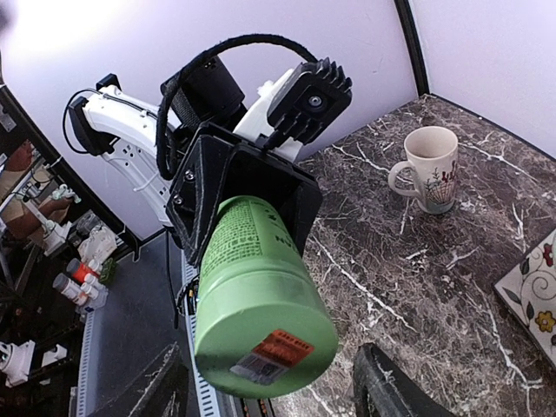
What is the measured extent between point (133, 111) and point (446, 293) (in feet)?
1.72

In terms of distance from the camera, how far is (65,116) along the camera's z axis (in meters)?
0.53

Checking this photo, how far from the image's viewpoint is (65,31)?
1.578 feet

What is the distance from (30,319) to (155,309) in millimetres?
3055

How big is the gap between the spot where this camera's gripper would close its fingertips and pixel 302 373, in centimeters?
1.4

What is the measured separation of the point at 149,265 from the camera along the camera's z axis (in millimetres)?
761

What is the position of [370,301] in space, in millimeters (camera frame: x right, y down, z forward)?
(161, 148, 441)

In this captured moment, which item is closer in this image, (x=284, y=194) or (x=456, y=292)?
(x=284, y=194)

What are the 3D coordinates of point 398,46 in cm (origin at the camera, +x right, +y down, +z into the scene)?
(37.7, -47.7, 72.8)

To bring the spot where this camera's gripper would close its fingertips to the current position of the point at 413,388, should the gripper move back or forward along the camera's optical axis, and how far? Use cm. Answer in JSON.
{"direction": "back", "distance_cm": 3.2}

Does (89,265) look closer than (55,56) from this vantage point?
No

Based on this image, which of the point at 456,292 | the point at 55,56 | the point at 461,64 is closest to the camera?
the point at 456,292

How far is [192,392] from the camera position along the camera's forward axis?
445 millimetres

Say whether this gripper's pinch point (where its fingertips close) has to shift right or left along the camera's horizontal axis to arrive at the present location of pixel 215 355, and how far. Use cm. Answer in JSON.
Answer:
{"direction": "left", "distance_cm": 1.8}

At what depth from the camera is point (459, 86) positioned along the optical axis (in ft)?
2.13

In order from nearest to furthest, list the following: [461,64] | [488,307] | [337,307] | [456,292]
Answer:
[488,307] < [456,292] < [337,307] < [461,64]

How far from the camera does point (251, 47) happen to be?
0.64 meters

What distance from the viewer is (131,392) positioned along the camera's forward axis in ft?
0.20

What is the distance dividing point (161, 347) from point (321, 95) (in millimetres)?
579

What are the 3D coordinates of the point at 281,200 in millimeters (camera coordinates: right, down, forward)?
(8, -6, 216)

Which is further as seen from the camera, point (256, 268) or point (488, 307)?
point (488, 307)

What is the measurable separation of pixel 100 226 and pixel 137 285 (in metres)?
0.38

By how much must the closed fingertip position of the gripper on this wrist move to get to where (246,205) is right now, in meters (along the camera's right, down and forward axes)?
(-0.013, -0.054, 0.069)

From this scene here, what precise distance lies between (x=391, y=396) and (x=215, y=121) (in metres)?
0.24

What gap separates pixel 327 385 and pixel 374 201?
363 mm

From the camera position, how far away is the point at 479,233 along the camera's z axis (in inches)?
16.64

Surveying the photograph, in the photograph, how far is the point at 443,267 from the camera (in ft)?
1.37
